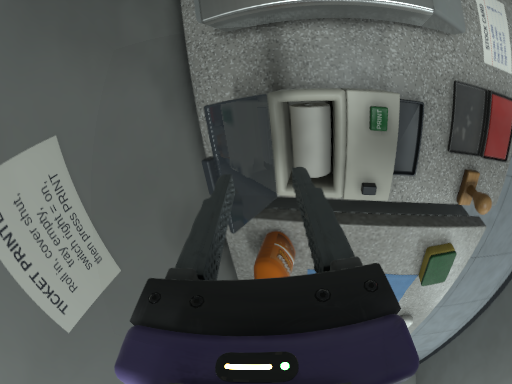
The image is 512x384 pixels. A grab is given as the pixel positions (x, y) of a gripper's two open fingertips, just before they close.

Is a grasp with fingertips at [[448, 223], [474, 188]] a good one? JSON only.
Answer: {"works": false, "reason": "slips"}

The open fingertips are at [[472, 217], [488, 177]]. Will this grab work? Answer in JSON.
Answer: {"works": true}

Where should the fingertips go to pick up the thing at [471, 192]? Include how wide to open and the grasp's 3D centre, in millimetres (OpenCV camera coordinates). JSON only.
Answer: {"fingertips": [[469, 218], [486, 176]], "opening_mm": 75, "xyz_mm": [339, 9, 191]}

